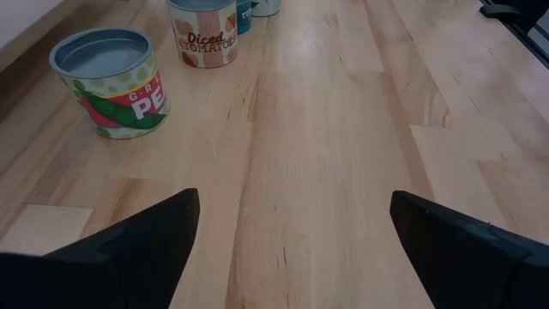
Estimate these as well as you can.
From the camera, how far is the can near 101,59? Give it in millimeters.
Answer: 199 millimeters
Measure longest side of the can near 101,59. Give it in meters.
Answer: 0.084 meters
